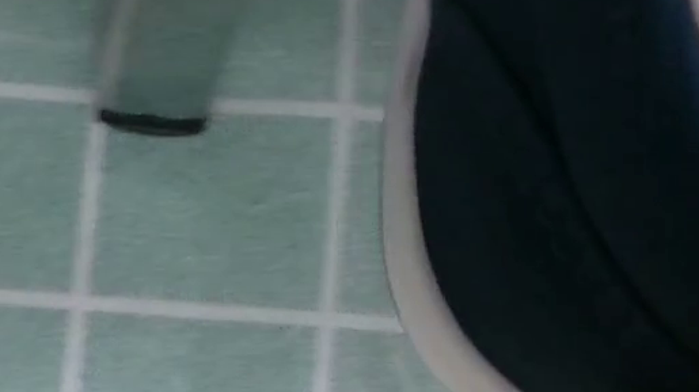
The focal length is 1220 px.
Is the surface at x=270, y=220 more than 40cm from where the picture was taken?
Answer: no
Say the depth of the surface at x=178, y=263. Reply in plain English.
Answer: Relative to the camera, the surface at x=178, y=263 sits at a depth of 23.1cm.
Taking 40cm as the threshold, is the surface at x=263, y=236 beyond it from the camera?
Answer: no
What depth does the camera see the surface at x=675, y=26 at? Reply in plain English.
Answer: The range from the camera to the surface at x=675, y=26 is 9.0cm.
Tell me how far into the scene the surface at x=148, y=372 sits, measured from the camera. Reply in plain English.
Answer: The surface at x=148, y=372 appears at a camera distance of 22.7cm.
